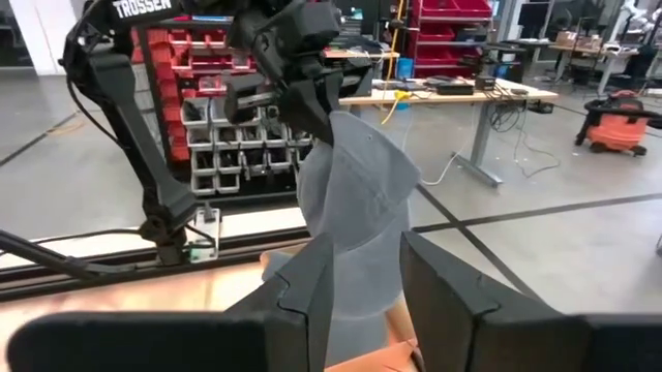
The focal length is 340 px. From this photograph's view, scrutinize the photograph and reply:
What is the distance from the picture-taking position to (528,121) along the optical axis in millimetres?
4443

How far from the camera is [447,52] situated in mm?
4983

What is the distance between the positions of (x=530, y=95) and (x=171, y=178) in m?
2.71

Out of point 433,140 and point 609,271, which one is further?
point 433,140

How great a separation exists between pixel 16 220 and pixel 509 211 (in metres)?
3.49

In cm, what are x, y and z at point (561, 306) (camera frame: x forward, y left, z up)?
(170.4, -118.4, -61.2)

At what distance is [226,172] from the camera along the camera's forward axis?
225.5 cm

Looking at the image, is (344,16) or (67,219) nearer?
(67,219)

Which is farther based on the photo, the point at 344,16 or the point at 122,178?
the point at 344,16

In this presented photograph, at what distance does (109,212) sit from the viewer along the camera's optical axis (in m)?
2.32

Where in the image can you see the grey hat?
(356, 207)

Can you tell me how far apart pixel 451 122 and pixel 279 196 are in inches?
114.46

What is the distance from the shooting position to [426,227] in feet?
7.59

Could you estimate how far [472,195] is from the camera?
272.5 cm

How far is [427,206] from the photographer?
256.5 centimetres

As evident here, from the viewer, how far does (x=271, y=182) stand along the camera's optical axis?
7.929 ft

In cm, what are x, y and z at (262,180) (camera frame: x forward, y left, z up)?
(241.3, 50.9, 5.8)

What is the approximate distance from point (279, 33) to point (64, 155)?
12.378 ft
